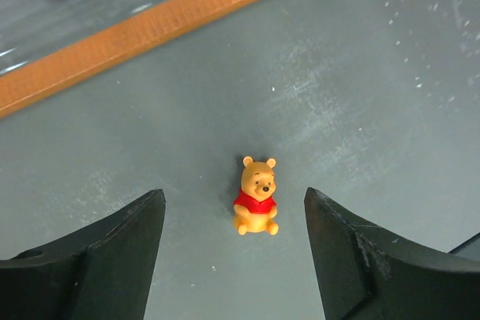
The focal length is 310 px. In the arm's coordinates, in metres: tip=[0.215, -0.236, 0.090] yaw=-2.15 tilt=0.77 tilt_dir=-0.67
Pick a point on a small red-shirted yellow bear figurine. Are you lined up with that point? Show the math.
Small red-shirted yellow bear figurine: at (256, 197)
Spot straight below the gripper: (225, 172)
Gap right in the image ≈ 0.021 m
Gap up in the image ≈ -0.014 m
Image right, in the arm's axes = (cos(yaw), sin(yaw)) = (cos(-2.15), sin(-2.15)) = (-0.547, -0.837)
Image up, in the arm's axes = (-sin(yaw), cos(yaw)) = (0.837, -0.547)
Move = gap right × image right + gap up × image up = 0.021 × (-0.547, -0.837) + (-0.014) × (0.837, -0.547) = (-0.023, -0.010) m
Target = tip + move = (0.215, -0.236) + (-0.023, -0.010) = (0.192, -0.246) m
Length of the move = √((-0.023)² + (-0.010)²) = 0.025 m
Lined up (within 0.02 m)? 0.025 ≥ 0.02, so no
